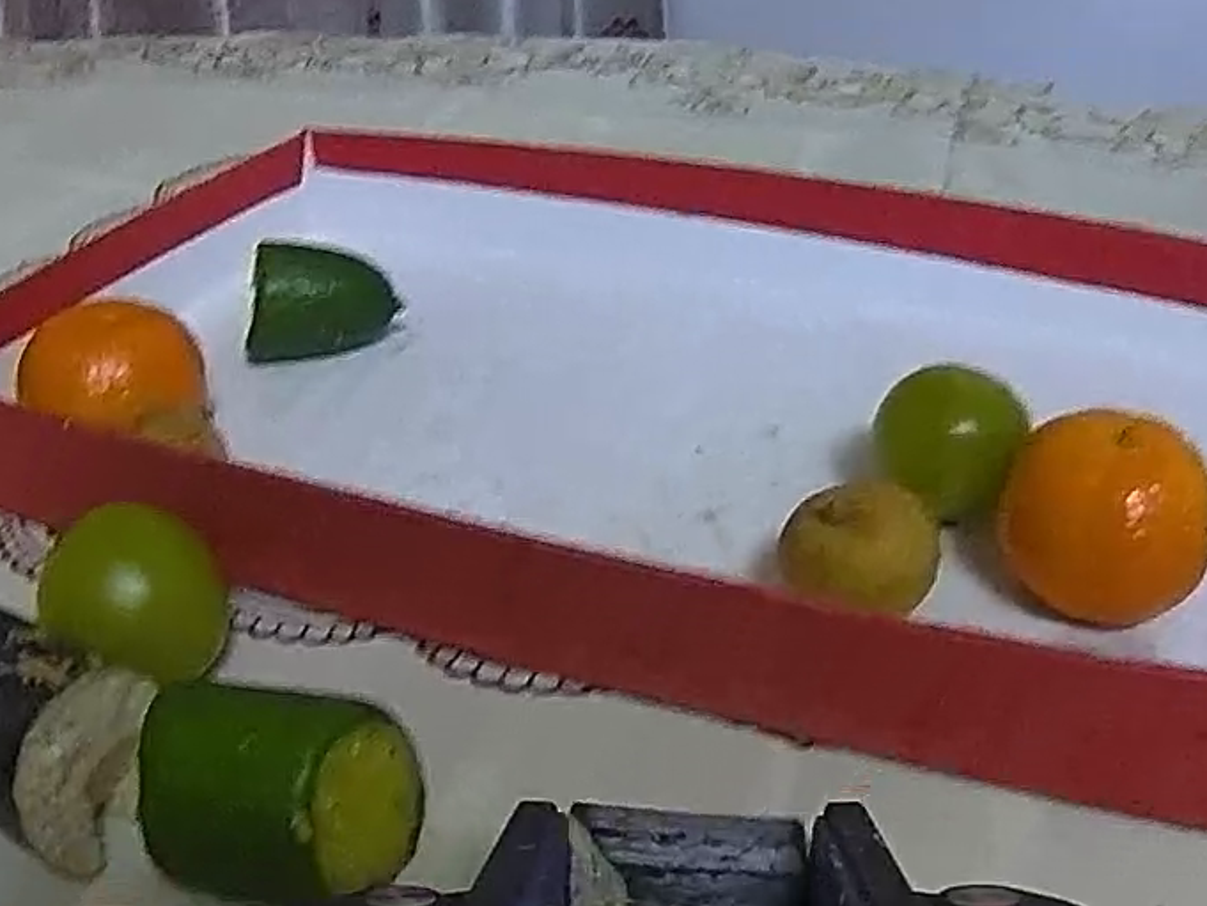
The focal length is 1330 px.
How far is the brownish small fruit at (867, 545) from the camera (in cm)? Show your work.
True size ≈ 3.0 cm
Endpoints: (781, 526), (940, 562)
Apparent size = sqrt((940 - 781)^2 + (562 - 526)^2) = 163 px
Depth = focal length * true size / apparent size = 1330 * 3.0 / 163 = 24.5 cm
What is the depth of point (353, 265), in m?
0.331
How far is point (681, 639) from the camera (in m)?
0.217
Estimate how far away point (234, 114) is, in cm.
55.4
